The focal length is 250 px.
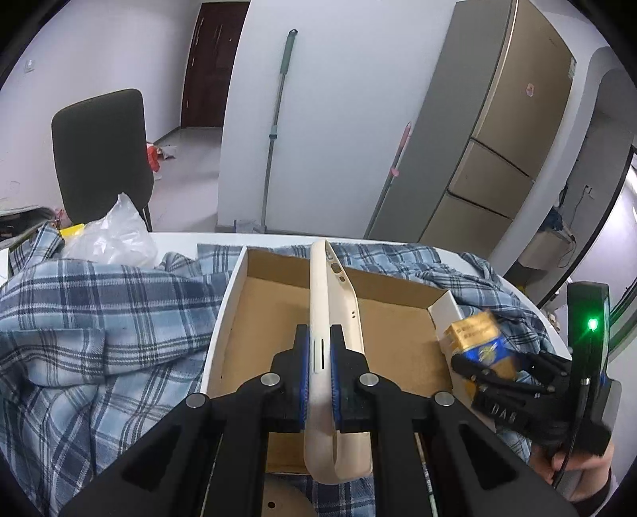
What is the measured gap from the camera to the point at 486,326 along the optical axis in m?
0.203

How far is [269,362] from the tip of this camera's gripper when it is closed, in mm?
82

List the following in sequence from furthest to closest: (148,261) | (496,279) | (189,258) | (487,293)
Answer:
(496,279)
(487,293)
(189,258)
(148,261)

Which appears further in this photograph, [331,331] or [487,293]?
[487,293]

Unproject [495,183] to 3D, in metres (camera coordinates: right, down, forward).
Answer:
(0.754, -0.362, 0.797)

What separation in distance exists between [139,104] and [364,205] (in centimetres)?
123.0

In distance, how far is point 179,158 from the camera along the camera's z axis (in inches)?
83.38

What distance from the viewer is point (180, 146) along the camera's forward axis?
7.794ft

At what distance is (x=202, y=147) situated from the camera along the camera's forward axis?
2.447 m

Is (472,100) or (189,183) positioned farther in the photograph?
(189,183)

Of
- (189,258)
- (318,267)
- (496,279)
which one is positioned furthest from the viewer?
(496,279)

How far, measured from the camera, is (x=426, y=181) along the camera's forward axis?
98.1 centimetres

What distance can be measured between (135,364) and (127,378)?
0.018 metres

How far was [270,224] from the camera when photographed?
1388 mm

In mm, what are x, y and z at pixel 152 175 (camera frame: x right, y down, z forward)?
(-726, -406, 836)

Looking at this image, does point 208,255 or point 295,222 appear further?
point 295,222

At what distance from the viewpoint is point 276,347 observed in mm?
200

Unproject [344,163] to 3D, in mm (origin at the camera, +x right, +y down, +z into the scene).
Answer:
(138, -545, 1184)

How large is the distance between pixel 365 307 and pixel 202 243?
0.654 feet

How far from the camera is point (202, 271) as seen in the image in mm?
228

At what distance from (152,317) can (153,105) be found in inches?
122.67

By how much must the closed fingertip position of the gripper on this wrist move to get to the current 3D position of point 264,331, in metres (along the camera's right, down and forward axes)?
(-0.047, 0.021, 0.078)

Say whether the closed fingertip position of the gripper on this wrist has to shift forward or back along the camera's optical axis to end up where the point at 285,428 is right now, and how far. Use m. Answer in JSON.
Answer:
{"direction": "back", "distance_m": 0.067}

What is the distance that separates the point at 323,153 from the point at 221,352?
1.168 m

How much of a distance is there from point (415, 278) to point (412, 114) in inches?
44.57

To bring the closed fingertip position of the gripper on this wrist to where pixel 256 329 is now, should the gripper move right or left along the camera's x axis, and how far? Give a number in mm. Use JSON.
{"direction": "left", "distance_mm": 54}

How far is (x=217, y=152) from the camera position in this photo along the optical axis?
2376mm
